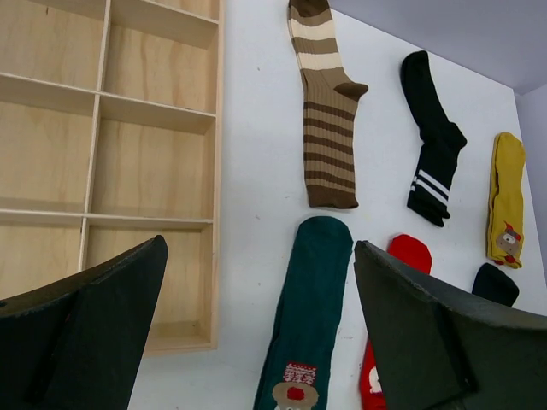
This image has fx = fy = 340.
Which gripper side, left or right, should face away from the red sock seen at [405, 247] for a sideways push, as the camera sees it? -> left
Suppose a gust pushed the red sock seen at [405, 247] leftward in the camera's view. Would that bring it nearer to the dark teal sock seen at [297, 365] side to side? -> yes
